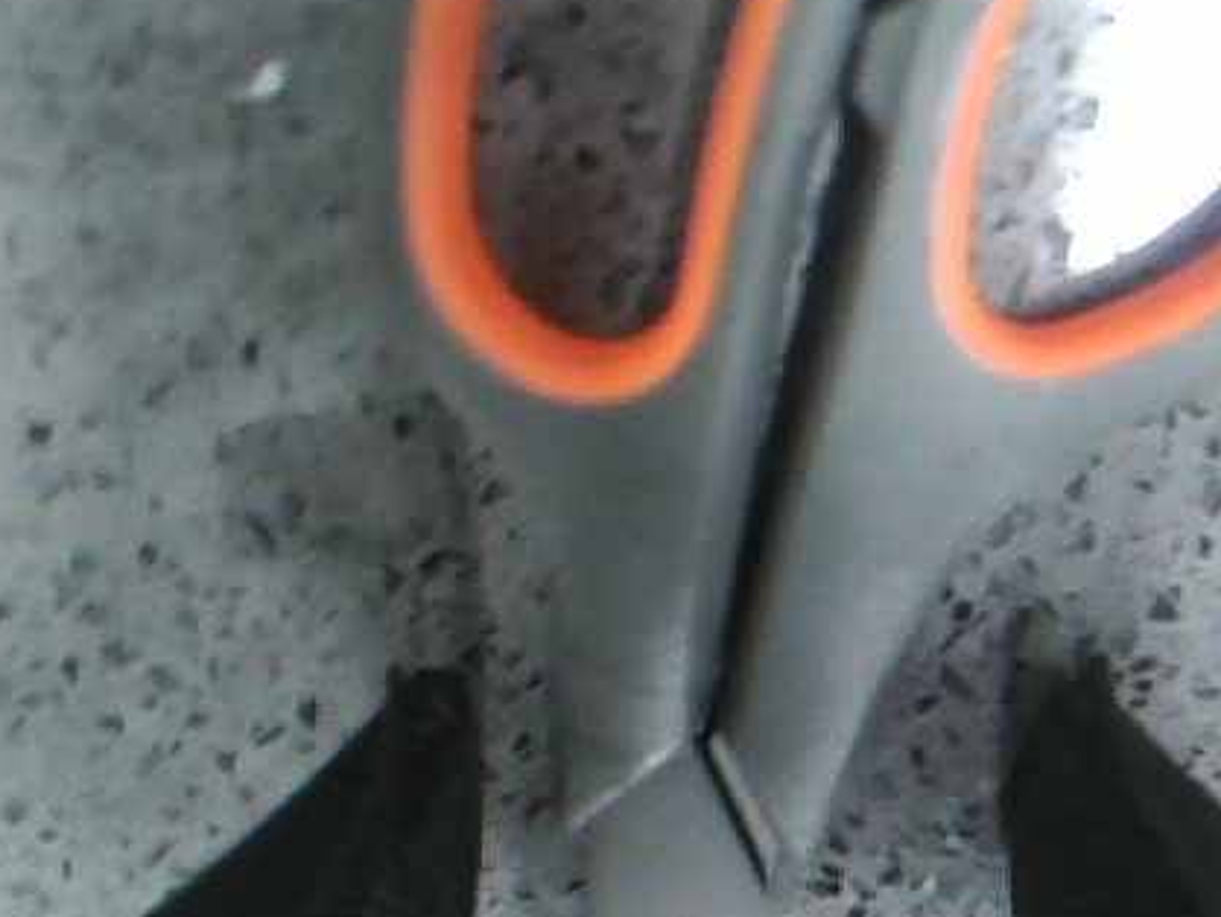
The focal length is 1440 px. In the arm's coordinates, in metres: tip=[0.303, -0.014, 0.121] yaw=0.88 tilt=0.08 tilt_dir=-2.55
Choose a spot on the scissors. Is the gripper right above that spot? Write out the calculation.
Scissors: pixel (787, 451)
Where the gripper would land: (760, 731)
Offset right in the picture ~ 0.001 m
Offset up in the picture ~ 0.025 m
Picture right, in the arm's axes = (cos(yaw), sin(yaw)) = (cos(0.88), sin(0.88)) = (0.637, 0.771)
Picture up, in the arm's axes = (-sin(yaw), cos(yaw)) = (-0.771, 0.637)
Move = offset right * picture right + offset up * picture up = 0.001 * (0.637, 0.771) + 0.025 * (-0.771, 0.637) = (-0.019, 0.017) m
New position = tip + move = (0.303, -0.014) + (-0.019, 0.017) = (0.284, 0.003) m
Length of the move = sqrt((-0.019)**2 + 0.017**2) = 0.025 m
Lined up (within 0.02 m)? 0.025 >= 0.02, so no
